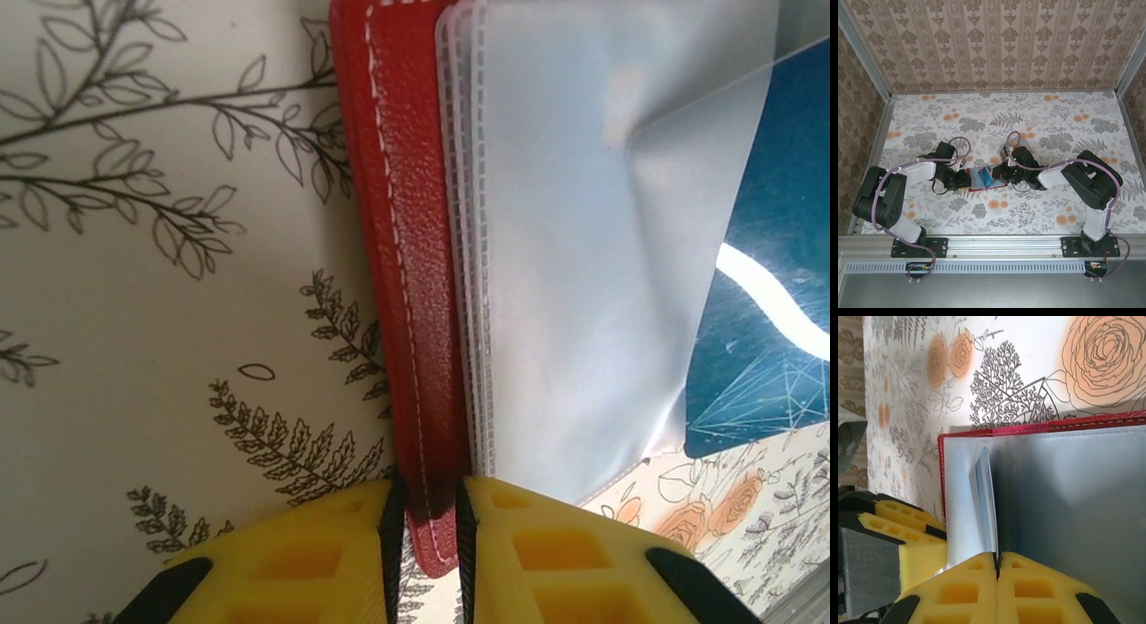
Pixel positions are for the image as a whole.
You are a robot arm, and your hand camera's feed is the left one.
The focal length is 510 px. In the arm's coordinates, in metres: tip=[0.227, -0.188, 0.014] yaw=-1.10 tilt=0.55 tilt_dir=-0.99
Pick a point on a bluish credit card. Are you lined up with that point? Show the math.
Bluish credit card: pixel (765, 327)
Going straight down, the gripper lands at: (428, 496)
Gap right in the picture ≈ 0.113 m
Gap up in the picture ≈ 0.008 m
Picture right, in the arm's axes = (cos(yaw), sin(yaw)) = (cos(-1.10), sin(-1.10)) = (0.454, -0.891)
Picture up, in the arm's axes = (-sin(yaw), cos(yaw)) = (0.891, 0.454)
Move = gap right × picture right + gap up × picture up = 0.113 × (0.454, -0.891) + 0.008 × (0.891, 0.454) = (0.058, -0.097) m
New position = tip + move = (0.227, -0.188) + (0.058, -0.097) = (0.285, -0.285) m
Distance to move = √(0.058² + (-0.097)²) = 0.113 m
Lined up (within 0.02 m)? 0.113 ≥ 0.02, so no
